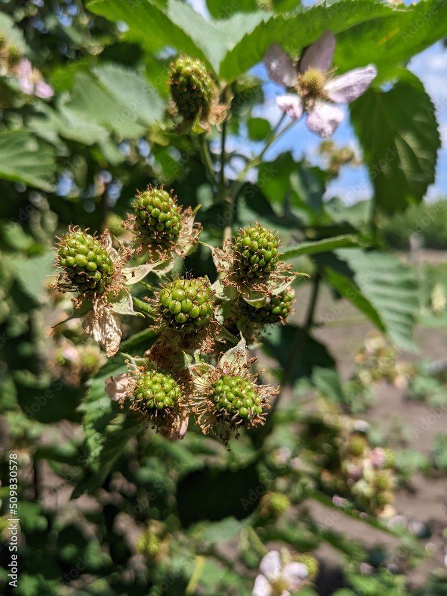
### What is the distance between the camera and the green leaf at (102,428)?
Approximately 0.156 metres.

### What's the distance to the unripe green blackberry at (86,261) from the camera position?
Close to 0.148 metres.

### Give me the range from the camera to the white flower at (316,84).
Estimated at 0.182 metres.

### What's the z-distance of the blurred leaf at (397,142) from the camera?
Roughly 0.222 metres from the viewpoint.

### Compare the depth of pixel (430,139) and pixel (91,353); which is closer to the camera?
The nearer one is pixel (430,139).

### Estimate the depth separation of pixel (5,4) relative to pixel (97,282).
By about 0.070 metres.

